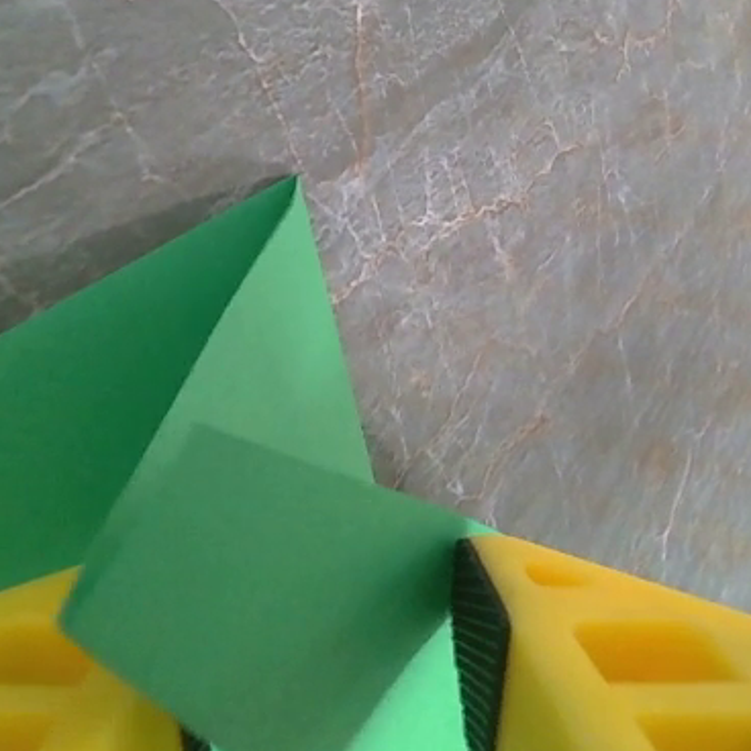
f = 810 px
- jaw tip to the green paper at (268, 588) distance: 1.2 in
